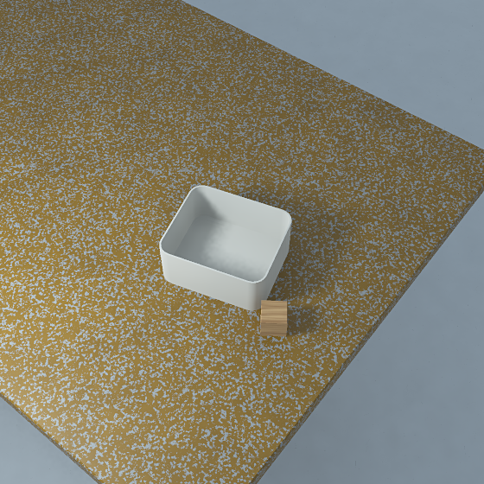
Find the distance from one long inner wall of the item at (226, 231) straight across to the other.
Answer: 12 cm
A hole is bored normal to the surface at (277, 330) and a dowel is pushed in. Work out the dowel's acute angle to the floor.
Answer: 0 deg
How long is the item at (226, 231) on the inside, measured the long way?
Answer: 14 cm
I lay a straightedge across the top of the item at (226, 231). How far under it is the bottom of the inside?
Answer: 6 cm
